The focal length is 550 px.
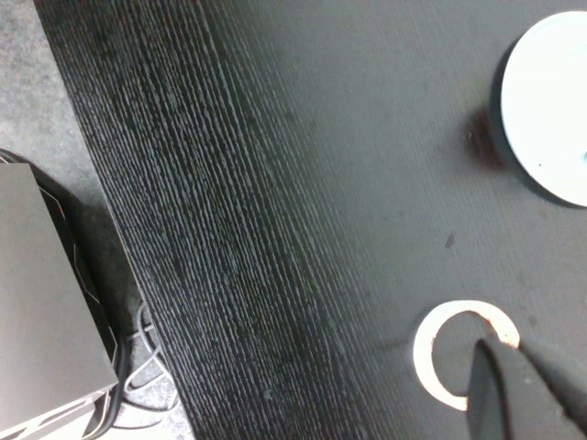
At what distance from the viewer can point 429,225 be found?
489 mm

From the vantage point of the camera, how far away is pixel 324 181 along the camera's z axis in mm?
470

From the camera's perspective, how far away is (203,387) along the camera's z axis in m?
0.438

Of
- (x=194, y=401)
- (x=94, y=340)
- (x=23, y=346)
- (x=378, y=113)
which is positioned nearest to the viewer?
(x=194, y=401)

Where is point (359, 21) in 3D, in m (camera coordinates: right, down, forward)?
(0.063, -0.179, 0.486)

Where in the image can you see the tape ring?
[463,352]

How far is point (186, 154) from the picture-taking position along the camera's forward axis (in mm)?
446

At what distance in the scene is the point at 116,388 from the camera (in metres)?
1.228

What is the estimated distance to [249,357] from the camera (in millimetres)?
447

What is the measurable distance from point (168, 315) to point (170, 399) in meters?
0.901

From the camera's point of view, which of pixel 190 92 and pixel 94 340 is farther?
pixel 94 340

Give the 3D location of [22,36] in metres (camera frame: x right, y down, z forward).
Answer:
(-0.581, -0.420, 1.232)

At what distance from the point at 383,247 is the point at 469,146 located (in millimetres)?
125

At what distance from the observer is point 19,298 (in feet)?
3.273

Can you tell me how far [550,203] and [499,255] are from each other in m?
0.074

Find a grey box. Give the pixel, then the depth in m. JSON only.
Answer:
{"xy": [42, 313], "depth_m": 1.033}

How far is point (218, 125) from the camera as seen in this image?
0.453 metres

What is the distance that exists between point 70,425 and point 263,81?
1009 mm
